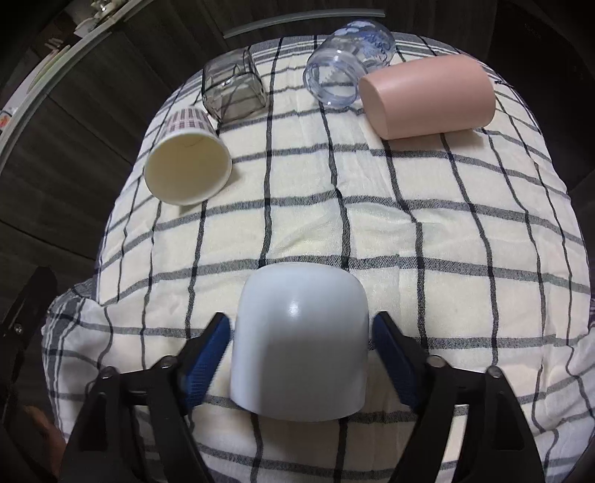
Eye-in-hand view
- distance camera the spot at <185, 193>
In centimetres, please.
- 18.0 cm
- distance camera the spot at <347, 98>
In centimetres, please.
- 17.7 cm
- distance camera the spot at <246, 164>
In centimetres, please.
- 19.6 cm
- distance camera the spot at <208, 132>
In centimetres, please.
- 14.9 cm
